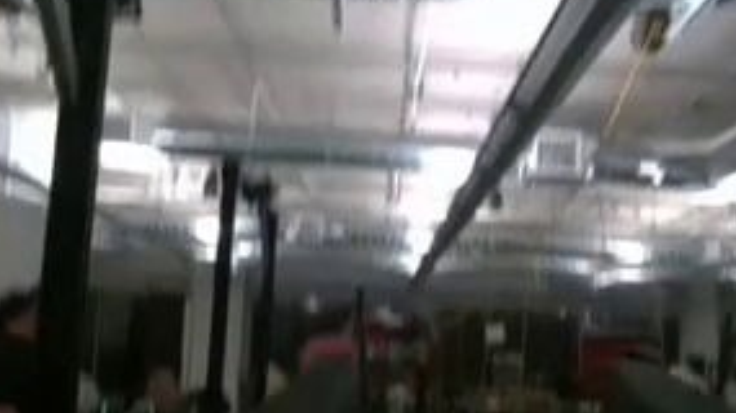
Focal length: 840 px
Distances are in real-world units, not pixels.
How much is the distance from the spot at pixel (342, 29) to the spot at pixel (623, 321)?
7.9 feet.
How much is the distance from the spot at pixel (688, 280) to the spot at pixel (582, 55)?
8.5 feet.
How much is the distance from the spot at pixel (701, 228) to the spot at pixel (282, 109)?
8.4 feet.
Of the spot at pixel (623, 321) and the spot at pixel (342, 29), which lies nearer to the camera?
The spot at pixel (342, 29).
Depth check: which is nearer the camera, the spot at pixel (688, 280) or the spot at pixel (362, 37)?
The spot at pixel (362, 37).
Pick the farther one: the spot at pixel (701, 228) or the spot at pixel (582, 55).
The spot at pixel (701, 228).
